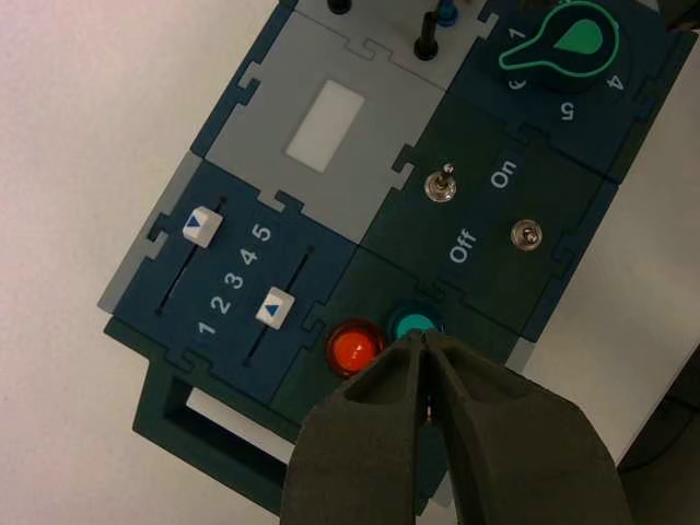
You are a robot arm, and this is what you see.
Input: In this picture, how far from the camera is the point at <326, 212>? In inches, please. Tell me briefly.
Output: The camera is 10.4 inches from the point at <326, 212>.
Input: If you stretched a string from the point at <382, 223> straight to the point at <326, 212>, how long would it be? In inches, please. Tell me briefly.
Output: It comes to 1.2 inches.
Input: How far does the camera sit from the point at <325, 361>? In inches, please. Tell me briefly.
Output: The point at <325, 361> sits about 10.1 inches away.
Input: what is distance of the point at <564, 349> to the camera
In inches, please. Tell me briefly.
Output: Around 12.9 inches.
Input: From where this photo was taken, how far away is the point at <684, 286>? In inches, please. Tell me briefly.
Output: Its depth is about 12.6 inches.
